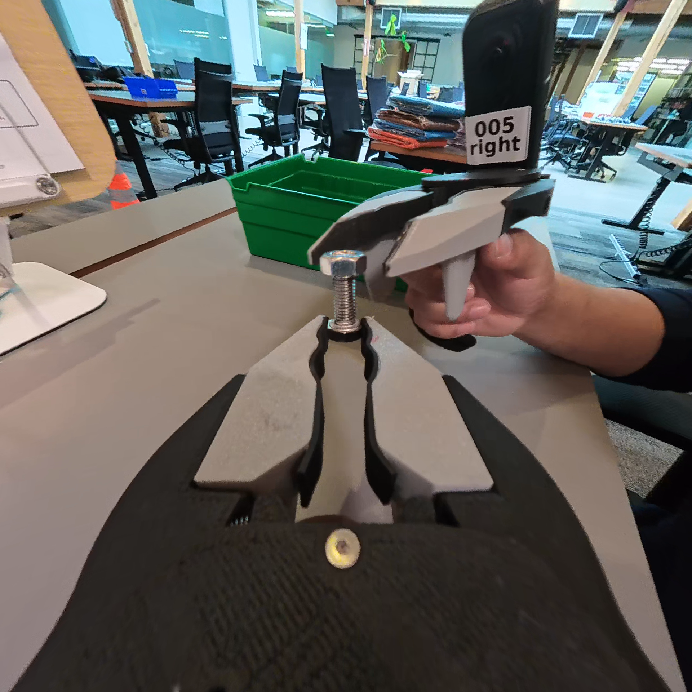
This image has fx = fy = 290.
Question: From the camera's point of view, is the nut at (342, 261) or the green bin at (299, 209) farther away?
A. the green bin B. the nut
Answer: A. the green bin

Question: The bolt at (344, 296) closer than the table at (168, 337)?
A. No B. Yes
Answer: B. Yes

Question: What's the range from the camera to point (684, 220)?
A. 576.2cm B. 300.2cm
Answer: B. 300.2cm

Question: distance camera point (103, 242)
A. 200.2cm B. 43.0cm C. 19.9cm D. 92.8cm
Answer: B. 43.0cm

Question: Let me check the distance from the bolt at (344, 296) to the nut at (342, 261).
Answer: 1.5cm

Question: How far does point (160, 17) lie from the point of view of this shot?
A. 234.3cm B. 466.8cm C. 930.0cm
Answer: B. 466.8cm

